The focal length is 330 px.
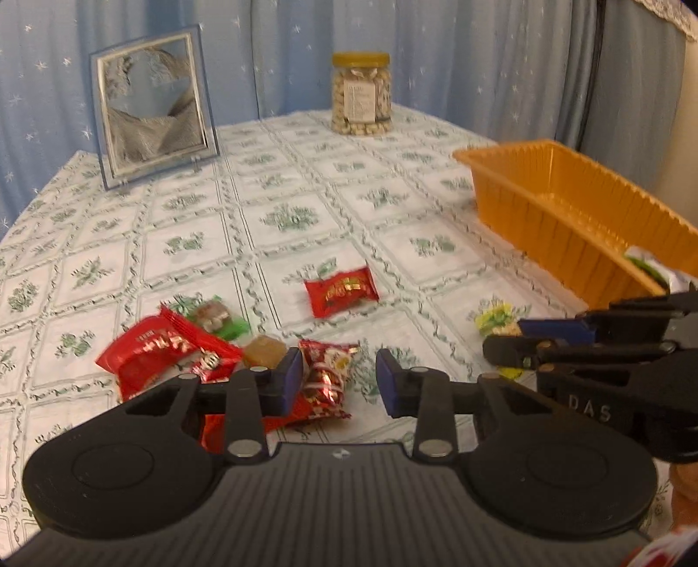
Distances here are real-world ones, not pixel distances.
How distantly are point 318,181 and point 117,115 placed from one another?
307mm

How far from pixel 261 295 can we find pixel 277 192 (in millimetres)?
153

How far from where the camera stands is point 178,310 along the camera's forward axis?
0.214m

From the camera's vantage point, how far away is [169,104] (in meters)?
0.362

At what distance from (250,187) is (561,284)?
327 mm

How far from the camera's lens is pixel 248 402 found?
0.260 ft

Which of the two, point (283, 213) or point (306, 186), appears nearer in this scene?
point (283, 213)

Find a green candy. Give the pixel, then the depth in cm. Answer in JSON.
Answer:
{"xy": [217, 316], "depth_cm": 19.1}

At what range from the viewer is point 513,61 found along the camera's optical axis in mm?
837

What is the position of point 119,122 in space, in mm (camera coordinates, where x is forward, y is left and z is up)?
(337, 303, 211)

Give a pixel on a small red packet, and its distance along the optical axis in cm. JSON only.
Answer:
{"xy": [341, 289], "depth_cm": 21.0}

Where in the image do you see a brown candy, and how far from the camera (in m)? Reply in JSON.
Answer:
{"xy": [263, 351], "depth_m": 0.173}

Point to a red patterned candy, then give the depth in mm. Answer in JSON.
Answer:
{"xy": [327, 374], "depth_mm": 160}

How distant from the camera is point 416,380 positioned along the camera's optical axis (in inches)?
3.98

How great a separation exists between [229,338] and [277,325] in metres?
0.032

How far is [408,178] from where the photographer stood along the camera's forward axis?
14.32 inches

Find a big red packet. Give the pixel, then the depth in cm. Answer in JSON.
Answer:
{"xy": [148, 353], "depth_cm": 15.4}

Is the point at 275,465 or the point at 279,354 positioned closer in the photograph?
the point at 275,465

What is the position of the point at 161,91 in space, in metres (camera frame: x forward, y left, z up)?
(0.351, 0.248, 0.256)

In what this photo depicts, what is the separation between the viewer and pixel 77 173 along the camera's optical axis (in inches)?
17.53

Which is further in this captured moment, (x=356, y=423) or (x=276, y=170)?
(x=276, y=170)

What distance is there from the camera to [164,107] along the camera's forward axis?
36.0cm
